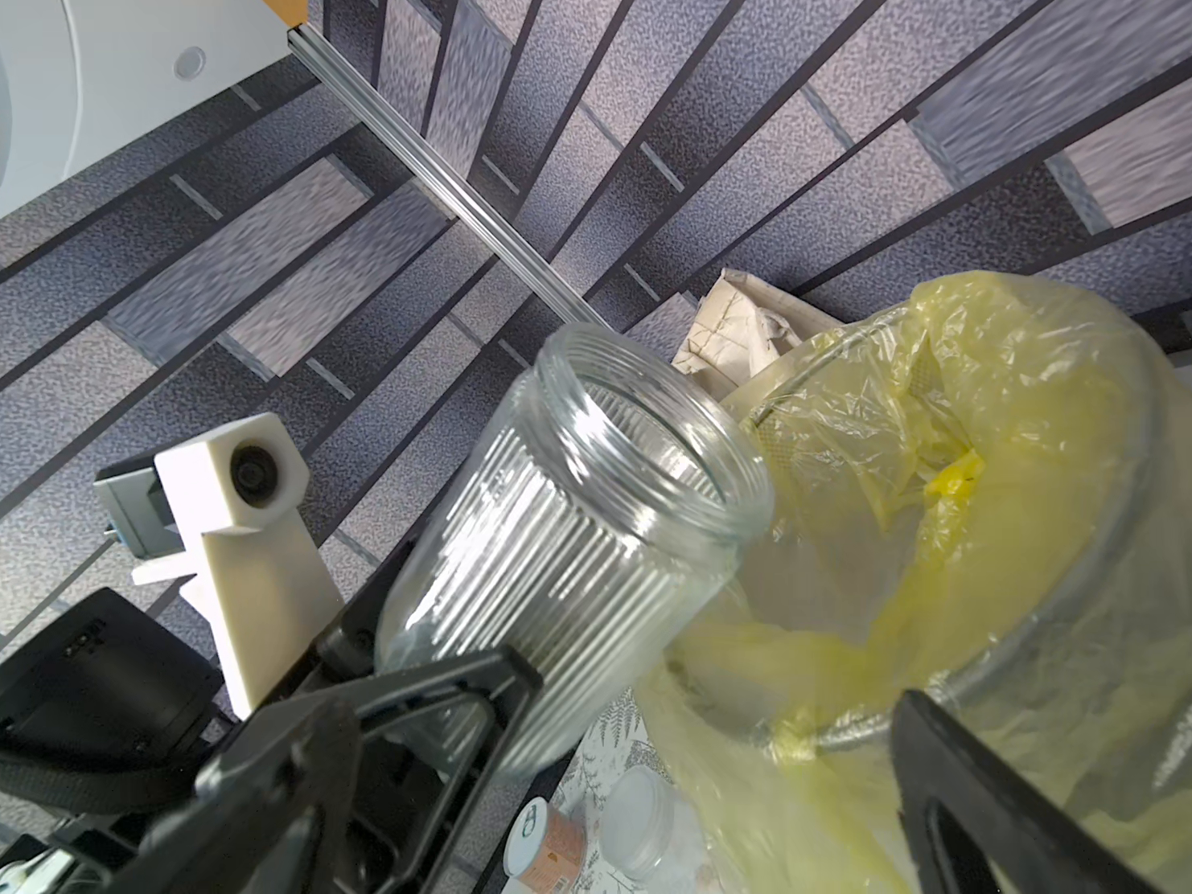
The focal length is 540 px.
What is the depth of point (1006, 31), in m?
0.413
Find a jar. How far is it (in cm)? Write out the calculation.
Position in the image: (601, 514)
Edge pixels: (462, 469), (672, 637)
Size in the image = √((672 - 462)² + (637 - 469)²) = 269 px
Physical size ≈ 7.2 cm
Distance from the camera = focal length × physical size / size in the image = 540 × 7.2 / 269 = 14.5 cm
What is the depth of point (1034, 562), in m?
0.159
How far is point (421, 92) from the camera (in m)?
0.784
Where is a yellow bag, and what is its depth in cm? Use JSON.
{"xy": [1013, 554], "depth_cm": 16.9}
